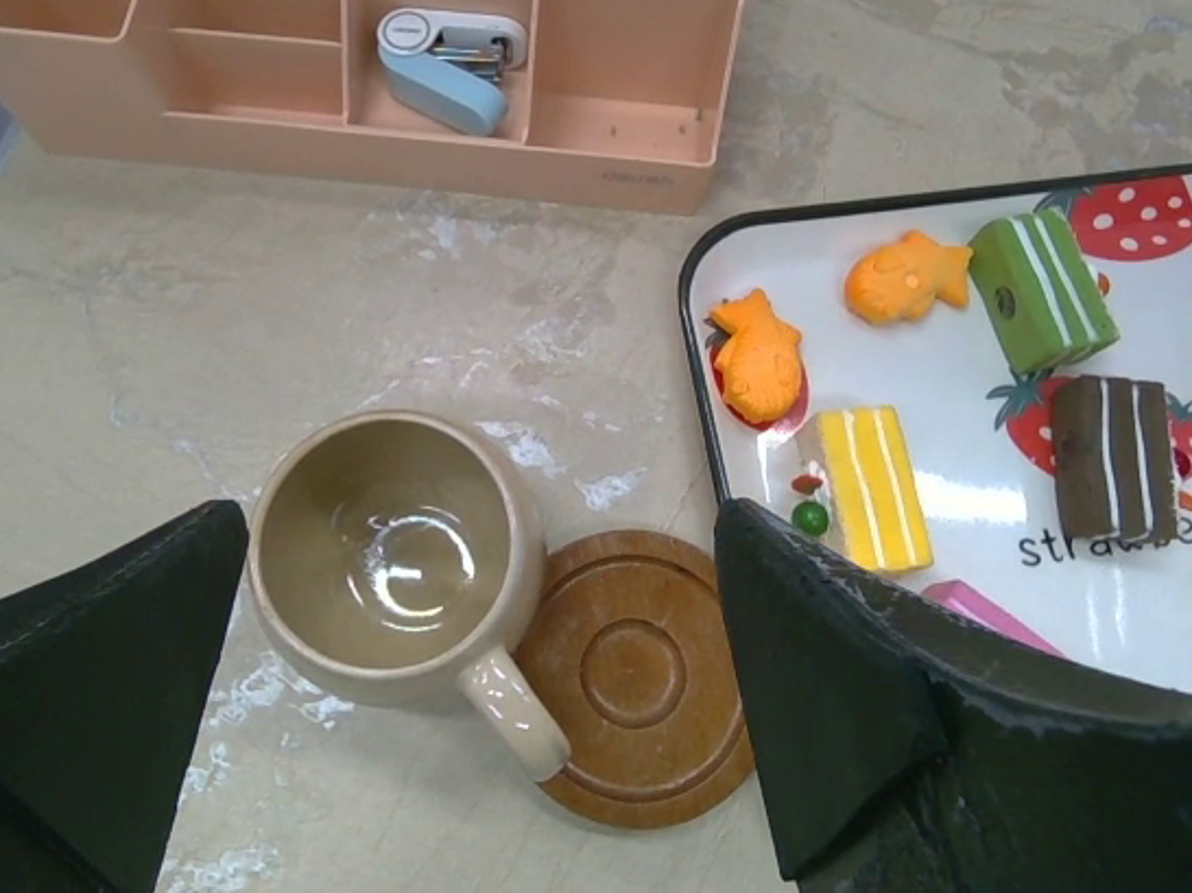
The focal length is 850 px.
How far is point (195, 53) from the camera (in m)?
0.38
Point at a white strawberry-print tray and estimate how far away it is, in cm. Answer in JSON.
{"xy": [1121, 608], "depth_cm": 33.8}
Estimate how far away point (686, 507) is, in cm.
35.6
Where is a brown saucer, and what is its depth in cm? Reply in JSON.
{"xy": [623, 653], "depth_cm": 33.1}
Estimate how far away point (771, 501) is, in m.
0.35
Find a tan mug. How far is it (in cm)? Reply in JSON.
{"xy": [398, 553], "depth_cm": 34.2}
